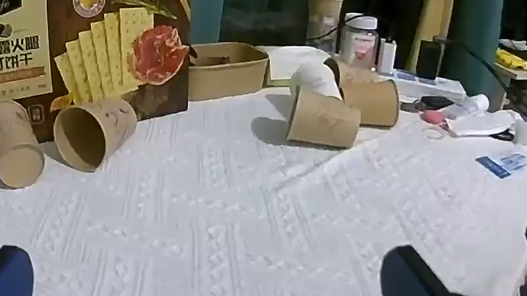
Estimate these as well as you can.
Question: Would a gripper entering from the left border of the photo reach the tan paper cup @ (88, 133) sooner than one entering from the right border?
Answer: yes

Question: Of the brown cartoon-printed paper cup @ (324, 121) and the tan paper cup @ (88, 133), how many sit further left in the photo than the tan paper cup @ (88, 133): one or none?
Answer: none

